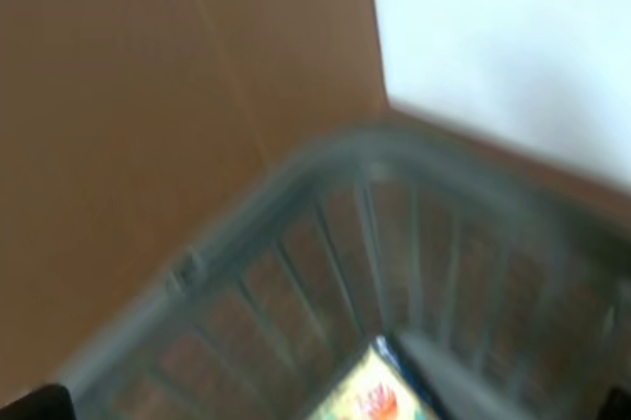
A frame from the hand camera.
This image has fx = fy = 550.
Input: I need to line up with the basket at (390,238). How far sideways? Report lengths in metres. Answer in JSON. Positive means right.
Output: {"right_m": 0.046}
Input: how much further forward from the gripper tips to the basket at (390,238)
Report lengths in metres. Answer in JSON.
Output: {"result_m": 0.295}
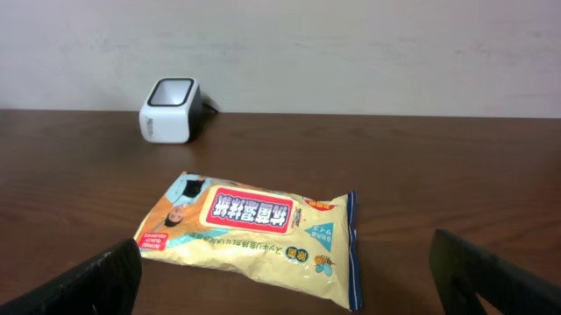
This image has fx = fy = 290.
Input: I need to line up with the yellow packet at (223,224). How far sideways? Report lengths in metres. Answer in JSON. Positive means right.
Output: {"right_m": -0.053}
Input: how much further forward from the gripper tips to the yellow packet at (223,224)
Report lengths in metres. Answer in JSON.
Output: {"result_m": 0.148}
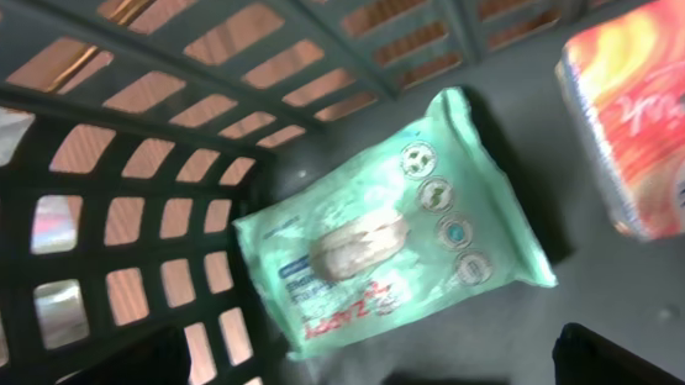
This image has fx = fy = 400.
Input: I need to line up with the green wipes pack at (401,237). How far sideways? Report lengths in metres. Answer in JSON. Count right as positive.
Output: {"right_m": 0.014}
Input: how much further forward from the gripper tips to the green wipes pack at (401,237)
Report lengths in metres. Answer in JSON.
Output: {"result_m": 0.066}
